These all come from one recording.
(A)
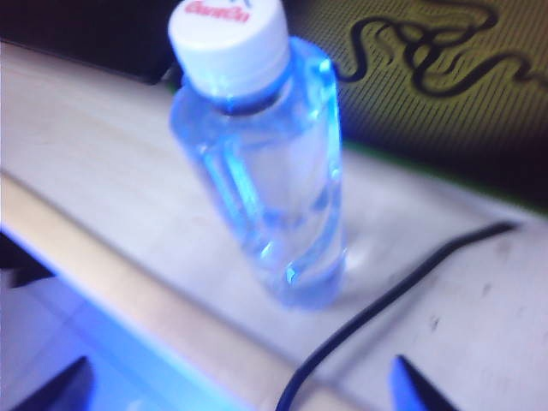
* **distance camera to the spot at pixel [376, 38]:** 26.0 centimeters
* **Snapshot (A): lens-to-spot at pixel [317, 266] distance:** 18.6 centimeters
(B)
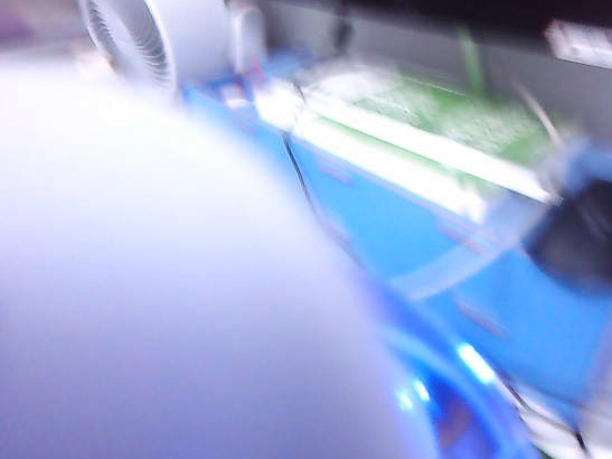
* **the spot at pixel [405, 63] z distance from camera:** 56.5 centimeters
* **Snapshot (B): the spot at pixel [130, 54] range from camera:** 75.9 centimeters
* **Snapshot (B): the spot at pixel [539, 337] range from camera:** 34.1 centimeters
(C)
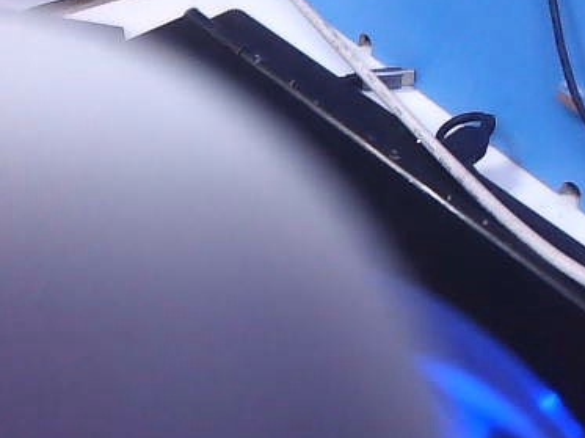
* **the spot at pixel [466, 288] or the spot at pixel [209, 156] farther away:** the spot at pixel [209, 156]
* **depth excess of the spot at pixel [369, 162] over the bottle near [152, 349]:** 5.8 centimeters
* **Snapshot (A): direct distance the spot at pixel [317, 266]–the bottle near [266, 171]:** 7.7 centimeters
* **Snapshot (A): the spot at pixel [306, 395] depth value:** 20.8 centimeters
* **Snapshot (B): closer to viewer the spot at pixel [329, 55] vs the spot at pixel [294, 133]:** the spot at pixel [294, 133]
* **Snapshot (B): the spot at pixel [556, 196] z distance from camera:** 33.4 centimeters
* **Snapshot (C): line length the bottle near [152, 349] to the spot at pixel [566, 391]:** 12.8 centimeters
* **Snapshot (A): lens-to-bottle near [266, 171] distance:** 12.4 centimeters
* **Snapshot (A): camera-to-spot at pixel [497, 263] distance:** 23.6 centimeters
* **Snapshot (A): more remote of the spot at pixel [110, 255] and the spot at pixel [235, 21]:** the spot at pixel [110, 255]
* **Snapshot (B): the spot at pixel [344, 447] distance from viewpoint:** 18.8 centimeters
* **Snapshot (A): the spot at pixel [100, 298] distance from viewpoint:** 26.2 centimeters
